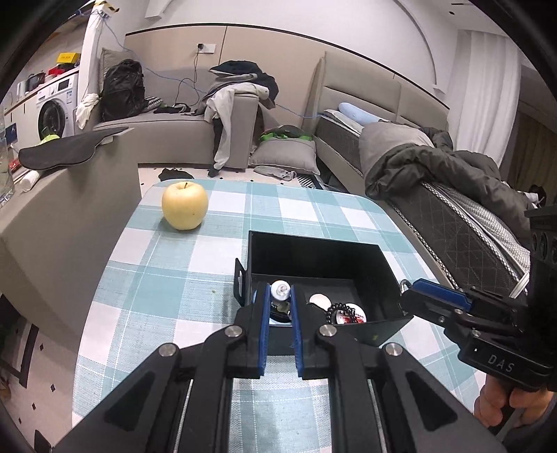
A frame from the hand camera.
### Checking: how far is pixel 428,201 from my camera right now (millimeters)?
633 millimeters from the camera.

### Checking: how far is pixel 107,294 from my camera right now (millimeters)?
200 millimeters from the camera.

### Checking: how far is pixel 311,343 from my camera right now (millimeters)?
74 millimeters from the camera.

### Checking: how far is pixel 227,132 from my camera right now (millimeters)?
1088 millimeters from the camera.

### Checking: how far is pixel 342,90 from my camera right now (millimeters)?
1504 millimeters from the camera.

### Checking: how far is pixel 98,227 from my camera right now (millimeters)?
265 millimeters from the camera.

